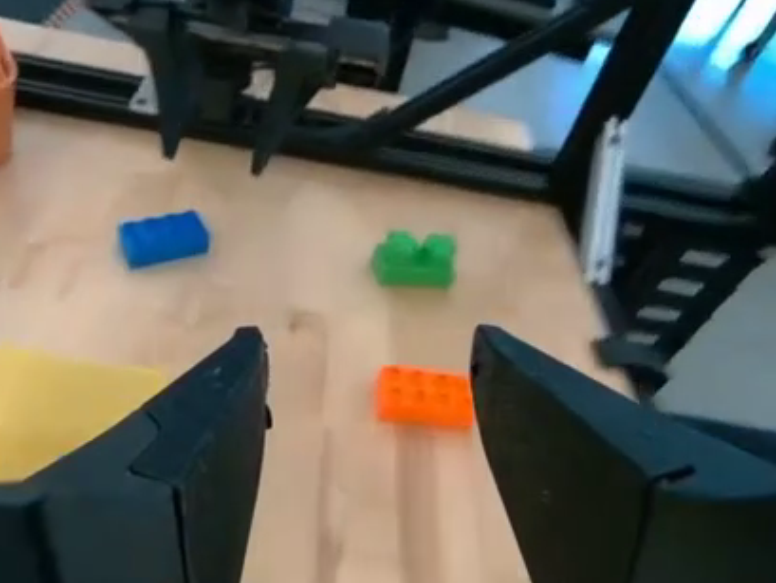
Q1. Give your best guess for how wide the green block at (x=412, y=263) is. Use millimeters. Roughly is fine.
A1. 40 mm

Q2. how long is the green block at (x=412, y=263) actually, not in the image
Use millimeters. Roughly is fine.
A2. 63 mm

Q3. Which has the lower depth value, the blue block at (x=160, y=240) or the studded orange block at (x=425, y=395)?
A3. the studded orange block

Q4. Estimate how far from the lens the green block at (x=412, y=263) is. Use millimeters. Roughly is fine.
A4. 490 mm

